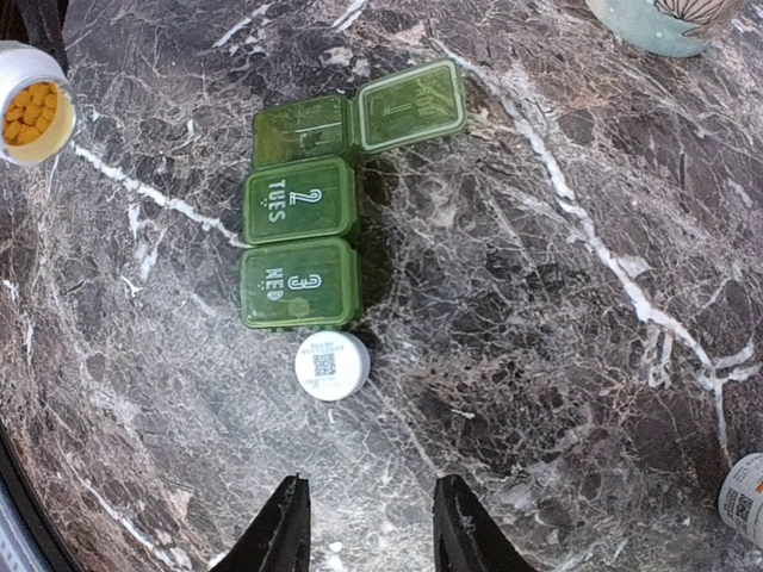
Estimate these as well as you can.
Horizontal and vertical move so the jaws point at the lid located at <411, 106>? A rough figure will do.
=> Right: 1 inch; up: 3 inches.
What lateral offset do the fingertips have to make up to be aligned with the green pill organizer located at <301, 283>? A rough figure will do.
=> Left: 1 inch.
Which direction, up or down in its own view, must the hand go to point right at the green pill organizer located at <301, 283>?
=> Up.
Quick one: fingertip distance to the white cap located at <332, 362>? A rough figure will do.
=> 2 inches.
